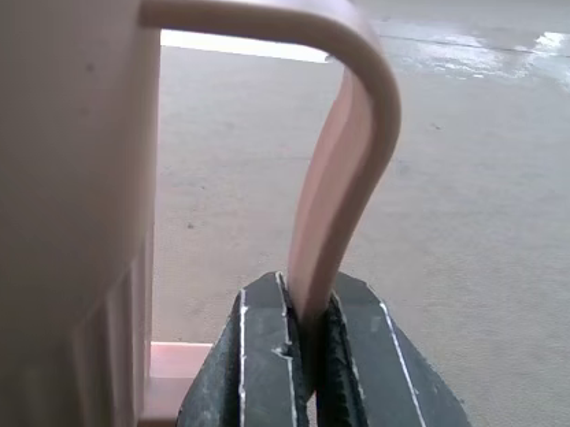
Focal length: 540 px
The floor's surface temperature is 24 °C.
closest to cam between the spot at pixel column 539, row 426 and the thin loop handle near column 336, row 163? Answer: the thin loop handle near column 336, row 163
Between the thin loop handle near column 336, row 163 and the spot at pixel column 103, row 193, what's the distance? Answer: 3.0 centimeters
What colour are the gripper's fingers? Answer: The gripper's fingers are dark grey, with pale worn edges.
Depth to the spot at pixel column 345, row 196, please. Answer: 6.9 centimeters
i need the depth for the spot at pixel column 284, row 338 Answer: 7.2 centimeters
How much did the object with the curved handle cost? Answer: I can't tell from the photo what it cost.
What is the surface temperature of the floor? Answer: The floor's surface temperature is 24 °C.
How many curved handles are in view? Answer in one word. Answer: One
